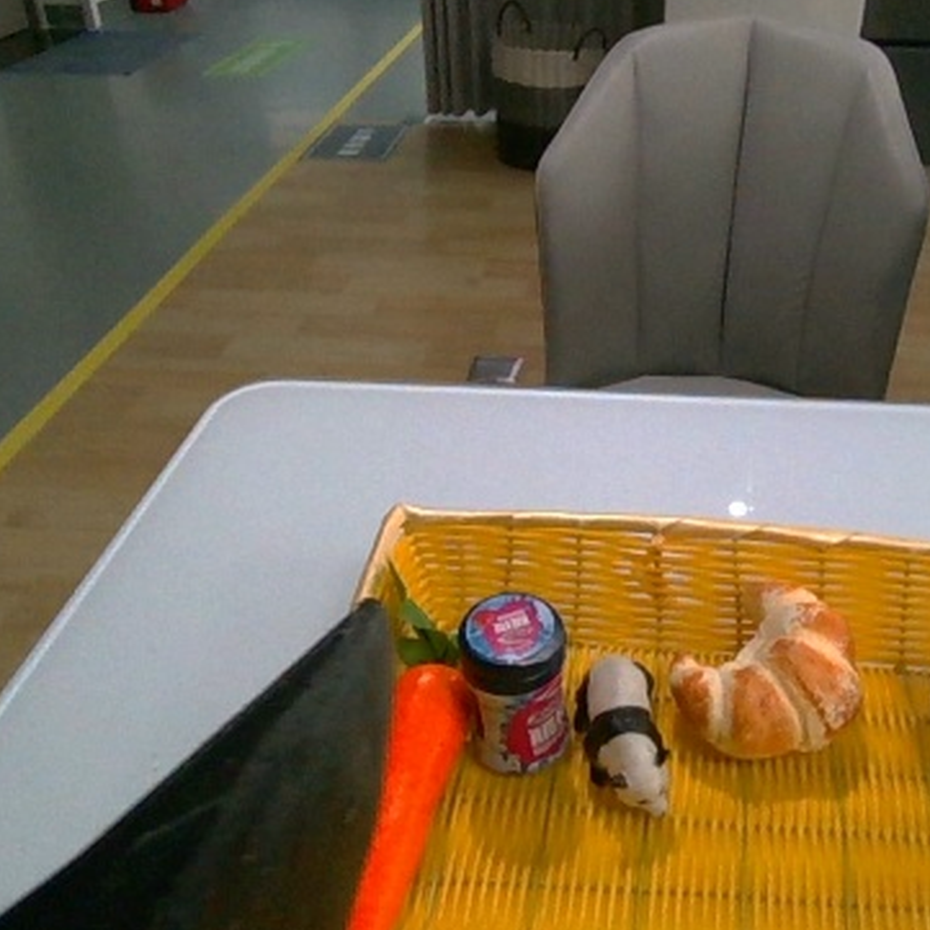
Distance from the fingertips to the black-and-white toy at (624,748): 37 cm.
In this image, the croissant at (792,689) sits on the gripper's right.
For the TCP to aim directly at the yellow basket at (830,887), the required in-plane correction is 9 cm to the right and 32 cm down.
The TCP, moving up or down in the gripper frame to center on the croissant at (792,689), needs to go 28 cm down.
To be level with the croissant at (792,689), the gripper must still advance 28 cm.
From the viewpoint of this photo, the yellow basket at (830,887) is 44 cm away.
